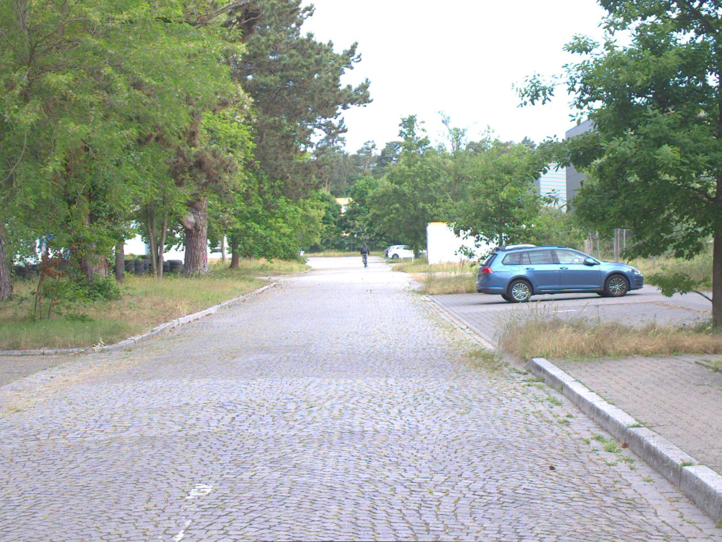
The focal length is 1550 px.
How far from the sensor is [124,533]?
8389 millimetres

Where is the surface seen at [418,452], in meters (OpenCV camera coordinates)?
(0.44, 1.36, 11.66)

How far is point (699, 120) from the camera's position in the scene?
20145 millimetres

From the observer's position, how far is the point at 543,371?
1915cm

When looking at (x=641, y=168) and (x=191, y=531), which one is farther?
(x=641, y=168)

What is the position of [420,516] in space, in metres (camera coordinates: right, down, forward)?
(0.34, 1.40, 8.91)

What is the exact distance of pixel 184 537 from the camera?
8.25 meters

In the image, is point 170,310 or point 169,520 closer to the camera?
point 169,520

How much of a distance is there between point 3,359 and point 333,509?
576 inches

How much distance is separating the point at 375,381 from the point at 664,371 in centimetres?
321

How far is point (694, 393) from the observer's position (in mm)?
14699

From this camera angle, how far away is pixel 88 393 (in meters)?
16.9

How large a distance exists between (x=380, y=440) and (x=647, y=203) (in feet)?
29.4

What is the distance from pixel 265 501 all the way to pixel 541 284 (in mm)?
32823

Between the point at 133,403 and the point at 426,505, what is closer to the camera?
the point at 426,505

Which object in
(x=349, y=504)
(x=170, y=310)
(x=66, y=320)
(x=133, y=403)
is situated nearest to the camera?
(x=349, y=504)

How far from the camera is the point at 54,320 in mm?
28376

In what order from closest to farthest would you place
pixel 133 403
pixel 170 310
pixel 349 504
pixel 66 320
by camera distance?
pixel 349 504
pixel 133 403
pixel 66 320
pixel 170 310

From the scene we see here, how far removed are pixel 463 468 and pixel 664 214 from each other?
11.5m

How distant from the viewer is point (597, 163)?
21122 mm

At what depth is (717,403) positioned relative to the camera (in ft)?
45.4

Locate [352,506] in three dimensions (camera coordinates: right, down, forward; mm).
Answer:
(-50, 1394, 9229)

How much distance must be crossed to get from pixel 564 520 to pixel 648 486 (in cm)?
153
